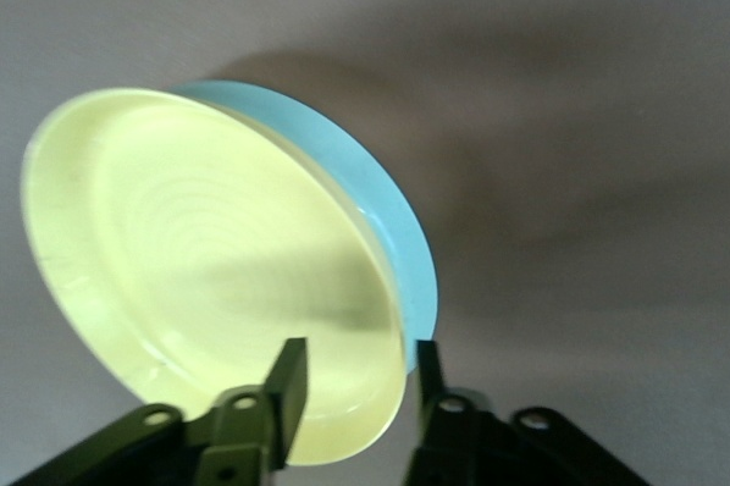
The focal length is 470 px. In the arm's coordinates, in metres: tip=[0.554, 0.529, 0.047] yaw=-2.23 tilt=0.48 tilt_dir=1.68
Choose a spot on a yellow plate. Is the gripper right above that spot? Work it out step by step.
Yellow plate: at (193, 242)
Where the gripper would land: (384, 328)
Error right in the image ≈ -0.086 m
Error up in the image ≈ 0.022 m
Image right, in the arm's axes = (cos(yaw), sin(yaw)) = (cos(-2.23), sin(-2.23)) = (-0.612, -0.790)
Image up, in the arm's axes = (-sin(yaw), cos(yaw)) = (0.790, -0.612)
Move = error right × image right + error up × image up = -0.086 × (-0.612, -0.790) + 0.022 × (0.790, -0.612) = (0.070, 0.054) m
New position = tip + move = (0.554, 0.529) + (0.070, 0.054) = (0.624, 0.583) m
Distance to move = √(0.070² + 0.054²) = 0.088 m
Lined up (within 0.02 m)? 0.088 ≥ 0.02, so no
